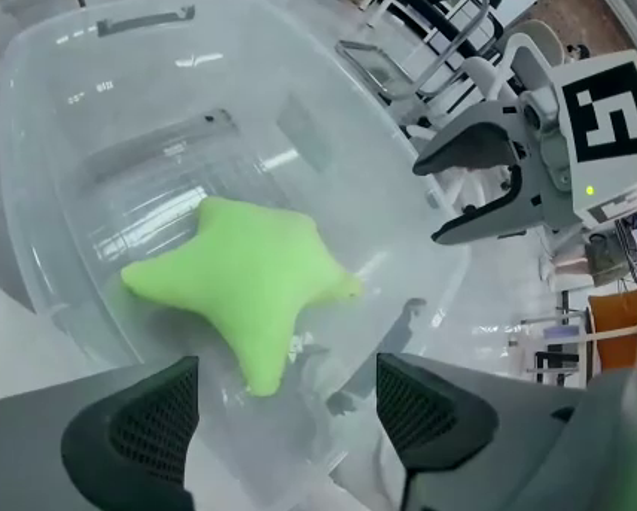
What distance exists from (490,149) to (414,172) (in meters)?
0.077

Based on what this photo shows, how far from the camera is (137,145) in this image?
0.368 metres

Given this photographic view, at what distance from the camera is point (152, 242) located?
1.149 ft

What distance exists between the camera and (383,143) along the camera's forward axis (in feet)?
1.059

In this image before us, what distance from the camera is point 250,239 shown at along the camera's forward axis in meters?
0.296

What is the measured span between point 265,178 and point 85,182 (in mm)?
399

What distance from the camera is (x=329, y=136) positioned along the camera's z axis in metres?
0.370

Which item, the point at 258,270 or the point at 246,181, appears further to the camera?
the point at 246,181

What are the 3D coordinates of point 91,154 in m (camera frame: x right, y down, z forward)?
(-0.477, -0.216, 0.311)

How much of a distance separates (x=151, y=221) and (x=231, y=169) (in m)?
0.211

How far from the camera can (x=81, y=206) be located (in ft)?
0.951

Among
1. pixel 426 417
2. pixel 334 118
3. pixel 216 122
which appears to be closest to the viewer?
pixel 426 417

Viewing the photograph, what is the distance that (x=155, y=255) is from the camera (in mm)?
345

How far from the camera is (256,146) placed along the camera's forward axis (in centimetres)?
50.8

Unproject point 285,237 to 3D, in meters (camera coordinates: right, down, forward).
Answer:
(-0.048, -0.026, 0.322)

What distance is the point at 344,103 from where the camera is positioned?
0.319 meters

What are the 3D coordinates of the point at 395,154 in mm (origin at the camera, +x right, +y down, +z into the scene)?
(119, -153, 321)

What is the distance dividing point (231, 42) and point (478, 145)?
0.471m

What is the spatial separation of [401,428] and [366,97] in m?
0.377

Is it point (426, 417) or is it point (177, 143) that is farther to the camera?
point (177, 143)

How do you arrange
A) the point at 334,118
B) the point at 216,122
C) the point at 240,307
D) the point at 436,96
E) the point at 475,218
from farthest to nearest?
the point at 436,96
the point at 216,122
the point at 334,118
the point at 240,307
the point at 475,218

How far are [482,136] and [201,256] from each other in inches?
12.97
